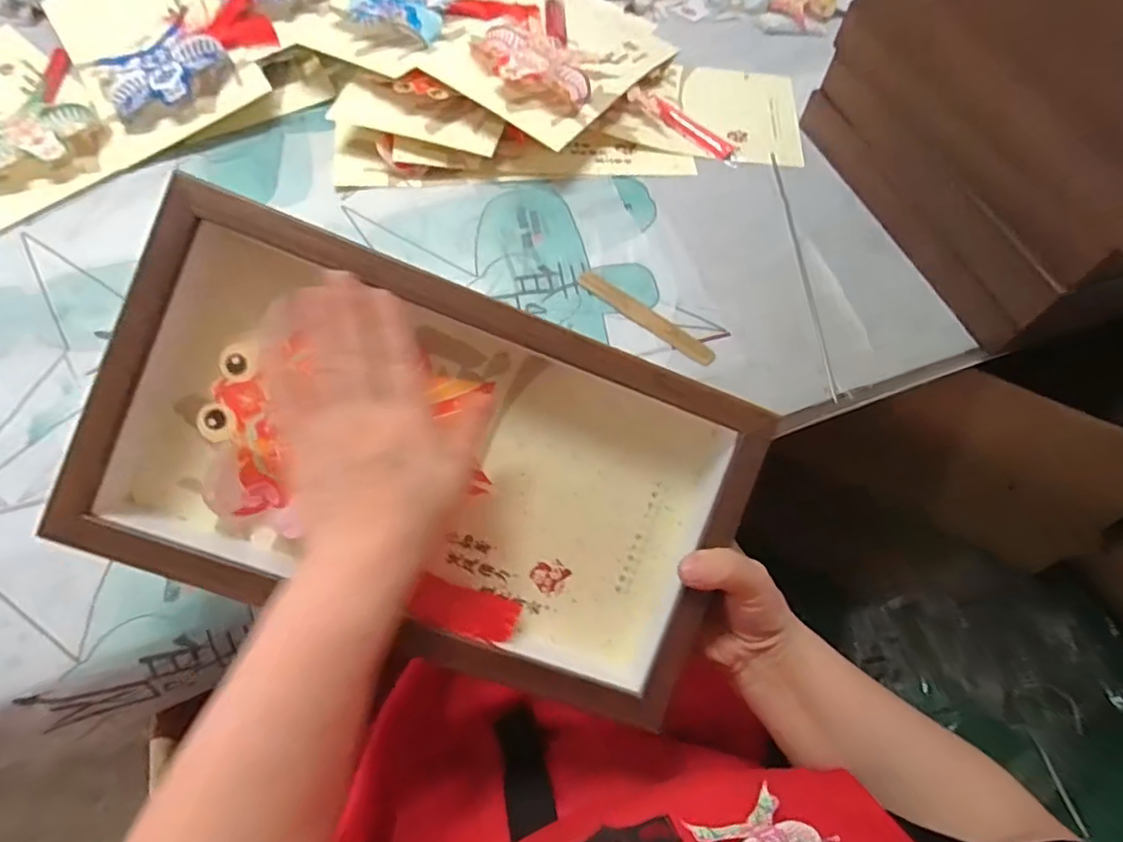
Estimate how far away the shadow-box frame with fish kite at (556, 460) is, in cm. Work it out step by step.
Endpoints: (97, 371), (705, 604)
Actual span: about 37.4 cm
Span in the image = sqrt((705 - 97)^2 + (604 - 371)^2) = 651 px
Focal length: about 600 px
Depth = focal length * actual span / span in the image = 600 * 37.4 / 651 = 34.5 cm
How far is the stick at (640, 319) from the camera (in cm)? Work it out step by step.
Endpoints: (579, 275), (713, 362)
Actual span: about 14.5 cm
Span in the image = sqrt((713 - 579)^2 + (362 - 275)^2) = 160 px
Depth = focal length * actual span / span in the image = 600 * 14.5 / 160 = 54.4 cm
